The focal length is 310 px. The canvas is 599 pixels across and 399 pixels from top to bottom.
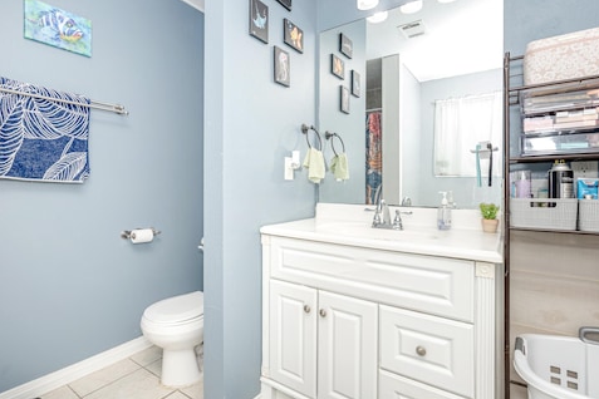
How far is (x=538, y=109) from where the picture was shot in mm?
1228

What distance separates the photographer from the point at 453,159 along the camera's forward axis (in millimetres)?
1626

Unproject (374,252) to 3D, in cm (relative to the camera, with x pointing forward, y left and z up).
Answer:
(122, -28, -20)

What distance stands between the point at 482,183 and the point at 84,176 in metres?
2.08

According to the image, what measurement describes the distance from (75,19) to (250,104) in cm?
120

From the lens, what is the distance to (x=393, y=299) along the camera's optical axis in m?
1.19

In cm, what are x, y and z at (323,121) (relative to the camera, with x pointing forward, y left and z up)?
(196, -14, 50)

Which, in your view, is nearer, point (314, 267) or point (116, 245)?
point (314, 267)

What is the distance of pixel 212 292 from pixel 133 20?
1813 millimetres

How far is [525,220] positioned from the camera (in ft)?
3.99

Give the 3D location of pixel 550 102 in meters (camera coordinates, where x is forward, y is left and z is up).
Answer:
(1.21, -0.91, 0.36)

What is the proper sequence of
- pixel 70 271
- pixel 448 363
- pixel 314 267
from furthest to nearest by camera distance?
pixel 70 271 → pixel 314 267 → pixel 448 363

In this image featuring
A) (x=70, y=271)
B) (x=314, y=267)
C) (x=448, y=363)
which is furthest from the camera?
(x=70, y=271)

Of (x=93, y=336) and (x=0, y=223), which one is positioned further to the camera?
(x=93, y=336)

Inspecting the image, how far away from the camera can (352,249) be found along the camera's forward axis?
49.8 inches

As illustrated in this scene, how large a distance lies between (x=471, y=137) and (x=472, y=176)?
0.19 m

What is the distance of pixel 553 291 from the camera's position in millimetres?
1407

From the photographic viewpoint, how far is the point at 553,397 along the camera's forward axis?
3.30ft

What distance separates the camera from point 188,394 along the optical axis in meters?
1.65

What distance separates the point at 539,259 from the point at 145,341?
2.28m

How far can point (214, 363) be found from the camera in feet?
4.45

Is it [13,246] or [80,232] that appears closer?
[13,246]

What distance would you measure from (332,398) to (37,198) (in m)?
1.72
